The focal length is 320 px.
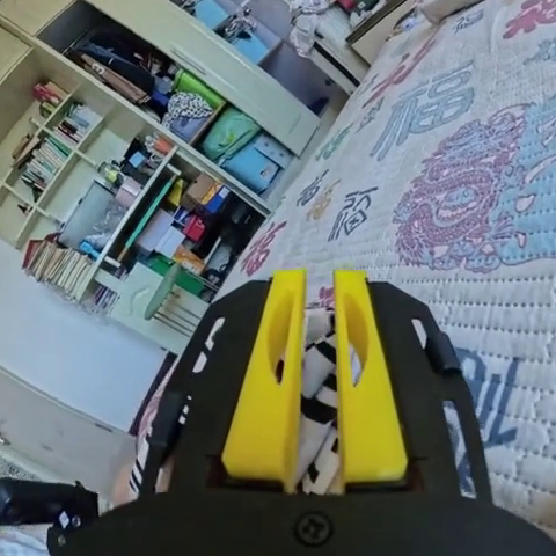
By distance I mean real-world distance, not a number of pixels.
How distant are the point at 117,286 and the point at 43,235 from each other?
794 mm

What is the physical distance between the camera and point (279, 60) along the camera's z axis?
7.563 ft

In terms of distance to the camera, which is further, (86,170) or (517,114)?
(86,170)

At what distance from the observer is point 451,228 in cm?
19.2

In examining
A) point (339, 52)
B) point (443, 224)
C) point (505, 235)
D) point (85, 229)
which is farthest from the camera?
point (85, 229)

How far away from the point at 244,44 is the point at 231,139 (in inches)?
34.07

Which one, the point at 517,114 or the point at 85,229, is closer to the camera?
the point at 517,114

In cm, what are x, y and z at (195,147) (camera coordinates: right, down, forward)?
(-57.6, -87.6, 208.5)

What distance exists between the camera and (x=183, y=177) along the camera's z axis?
215.0 cm

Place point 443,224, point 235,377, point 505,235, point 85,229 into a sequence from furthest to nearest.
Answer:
point 85,229, point 443,224, point 505,235, point 235,377

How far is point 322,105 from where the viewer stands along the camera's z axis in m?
2.43

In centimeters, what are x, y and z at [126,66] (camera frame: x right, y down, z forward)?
(-101.1, -134.3, 173.7)

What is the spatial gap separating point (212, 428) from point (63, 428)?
2565mm

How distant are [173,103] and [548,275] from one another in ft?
7.56

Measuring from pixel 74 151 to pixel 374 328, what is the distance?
8.488 ft

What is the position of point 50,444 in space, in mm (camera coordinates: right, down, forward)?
(-1439, 1009, 1604)

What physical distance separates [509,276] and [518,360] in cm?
4.6

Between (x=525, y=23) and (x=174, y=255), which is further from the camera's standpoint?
(x=174, y=255)

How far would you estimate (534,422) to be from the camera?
0.319 feet

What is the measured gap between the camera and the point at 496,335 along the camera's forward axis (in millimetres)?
134

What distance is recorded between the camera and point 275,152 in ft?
7.44

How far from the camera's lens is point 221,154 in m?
2.10

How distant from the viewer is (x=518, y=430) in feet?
0.33
